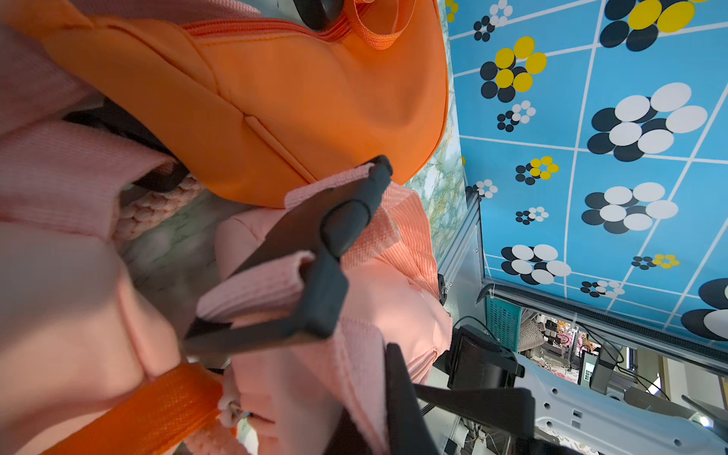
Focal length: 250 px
Which direction along the image's vertical axis must the gripper shift to point at the strap at column 168, row 397? Tell me briefly. Shift down.
How far do I need to slide sideways to line up with the strap at column 168, row 397 in meters? Tell me briefly. Roughly 0.085 m to the left for the strap at column 168, row 397.
The strap at column 168, row 397 is how far from the camera in meters? Tell me briefly. It's 0.104 m away.
